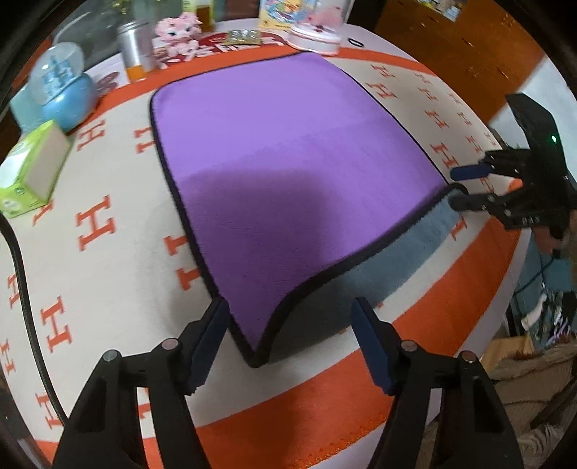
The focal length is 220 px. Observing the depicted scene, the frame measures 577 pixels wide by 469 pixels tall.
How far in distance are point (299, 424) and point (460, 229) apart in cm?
26.4

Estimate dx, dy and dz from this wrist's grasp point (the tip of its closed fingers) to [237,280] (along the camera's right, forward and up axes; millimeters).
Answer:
(-34, 18, 10)

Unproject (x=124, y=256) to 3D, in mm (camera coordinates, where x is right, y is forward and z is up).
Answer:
(-130, 143, -9)

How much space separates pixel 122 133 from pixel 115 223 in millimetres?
124

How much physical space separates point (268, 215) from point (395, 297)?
0.124 metres

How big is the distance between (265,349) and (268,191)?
4.67 inches

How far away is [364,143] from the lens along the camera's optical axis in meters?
0.215

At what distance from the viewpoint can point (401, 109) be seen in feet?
0.889

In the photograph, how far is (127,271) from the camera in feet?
0.458

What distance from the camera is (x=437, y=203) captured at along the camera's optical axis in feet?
0.621

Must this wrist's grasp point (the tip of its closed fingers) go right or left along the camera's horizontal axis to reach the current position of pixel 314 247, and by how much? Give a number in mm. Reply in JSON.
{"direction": "right", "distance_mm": 21}

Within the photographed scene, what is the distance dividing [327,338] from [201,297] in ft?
0.301

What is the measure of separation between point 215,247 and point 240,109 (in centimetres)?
15.6

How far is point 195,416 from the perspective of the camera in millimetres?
114

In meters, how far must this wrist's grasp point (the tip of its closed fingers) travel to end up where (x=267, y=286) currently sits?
0.025

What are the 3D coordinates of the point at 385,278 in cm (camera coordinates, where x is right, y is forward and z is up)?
(7.6, 15.8, -2.6)

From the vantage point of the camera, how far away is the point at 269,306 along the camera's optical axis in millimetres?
147

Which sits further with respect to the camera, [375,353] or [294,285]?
[294,285]

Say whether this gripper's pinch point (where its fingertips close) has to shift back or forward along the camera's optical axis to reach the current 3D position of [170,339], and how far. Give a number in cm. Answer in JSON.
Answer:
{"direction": "back", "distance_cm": 5.6}

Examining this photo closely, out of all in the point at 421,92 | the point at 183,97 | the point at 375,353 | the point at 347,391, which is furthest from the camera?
the point at 421,92

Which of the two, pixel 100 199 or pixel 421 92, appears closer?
pixel 100 199

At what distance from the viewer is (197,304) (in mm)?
143

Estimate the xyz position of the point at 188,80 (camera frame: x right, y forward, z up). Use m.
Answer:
(-0.131, 0.214, 0.218)

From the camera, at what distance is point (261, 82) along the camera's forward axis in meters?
0.228

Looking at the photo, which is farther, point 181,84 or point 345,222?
point 181,84

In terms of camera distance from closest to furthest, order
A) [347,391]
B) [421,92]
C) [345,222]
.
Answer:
[347,391] < [345,222] < [421,92]

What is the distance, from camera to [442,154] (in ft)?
0.824
